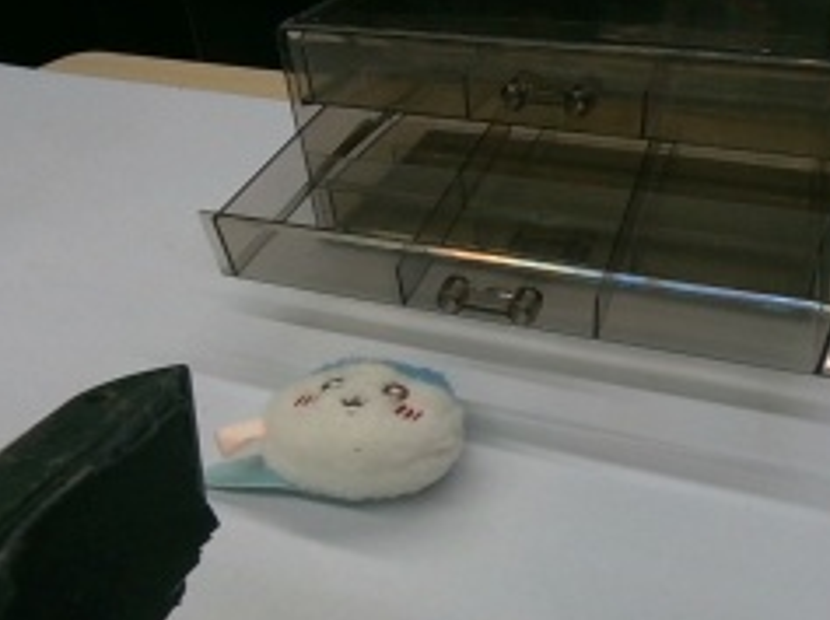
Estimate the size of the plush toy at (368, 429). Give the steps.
Real size ≈ 7.9 cm
Edges: (222, 429), (464, 429)
Size in pixels = 464 − 222 = 242 px
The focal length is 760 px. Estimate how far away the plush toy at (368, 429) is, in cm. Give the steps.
Depth = focal length × real size / size in pixels = 760 × 7.9 / 242 = 24.8 cm
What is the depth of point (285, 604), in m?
0.222
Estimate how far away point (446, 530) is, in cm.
24.1
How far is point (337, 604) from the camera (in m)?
0.222
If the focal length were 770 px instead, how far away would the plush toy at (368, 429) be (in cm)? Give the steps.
Depth = focal length × real size / size in pixels = 770 × 7.9 / 242 = 25.1 cm
